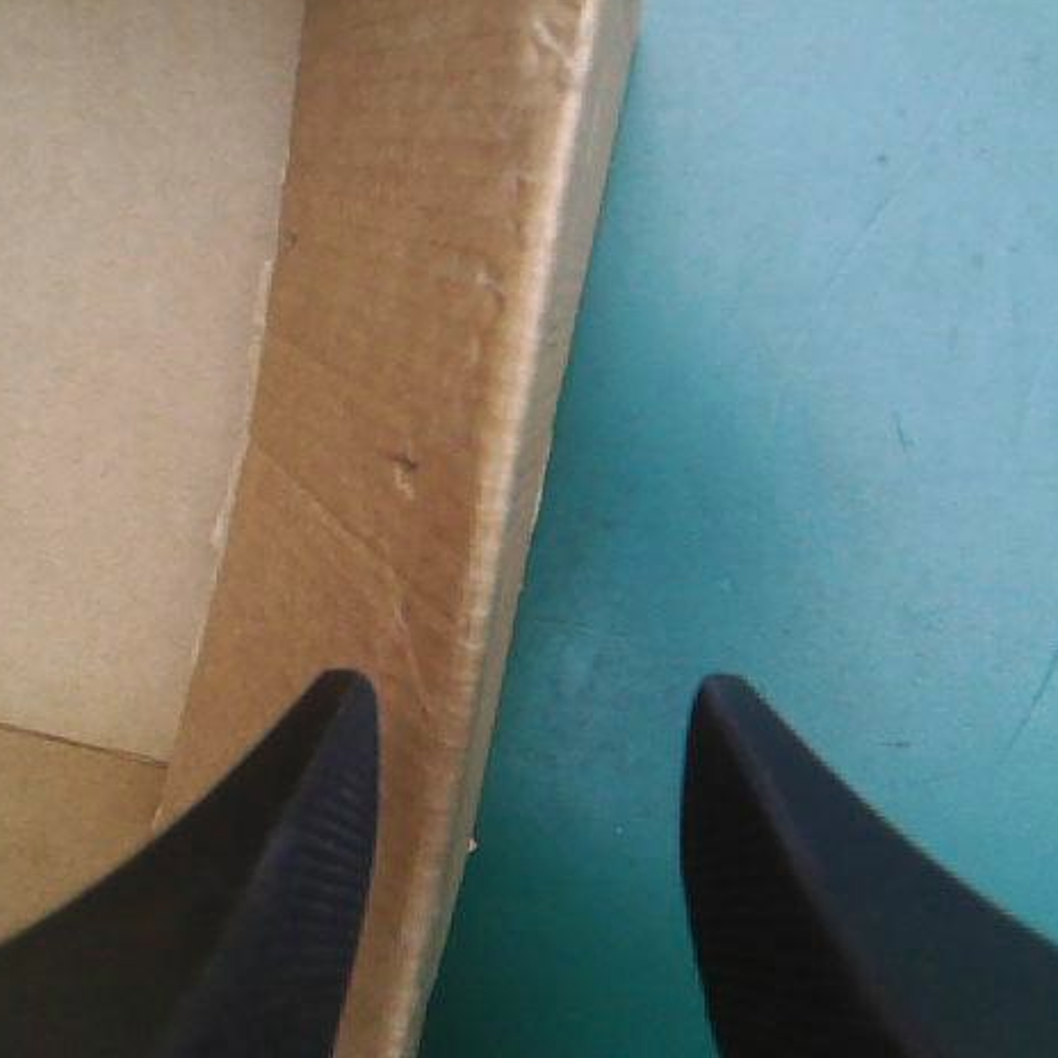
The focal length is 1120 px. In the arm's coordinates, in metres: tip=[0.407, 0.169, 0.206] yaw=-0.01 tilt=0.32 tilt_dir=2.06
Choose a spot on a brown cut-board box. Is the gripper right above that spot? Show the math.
Brown cut-board box: at (87, 224)
Going straight down, the gripper lands at: (609, 564)
Gap right in the picture ≈ -0.111 m
Gap up in the picture ≈ 0.070 m
Picture right, in the arm's axes = (cos(yaw), sin(yaw)) = (cos(-0.01), sin(-0.01)) = (1.000, -0.010)
Picture up, in the arm's axes = (-sin(yaw), cos(yaw)) = (0.010, 1.000)
Move = gap right × picture right + gap up × picture up = -0.111 × (1.000, -0.010) + 0.070 × (0.010, 1.000) = (-0.110, 0.071) m
Goal = tip + move = (0.407, 0.169) + (-0.110, 0.071) = (0.297, 0.240) m
Distance to move = √((-0.110)² + 0.071²) = 0.131 m
Lined up (within 0.02 m)? 0.131 ≥ 0.02, so no
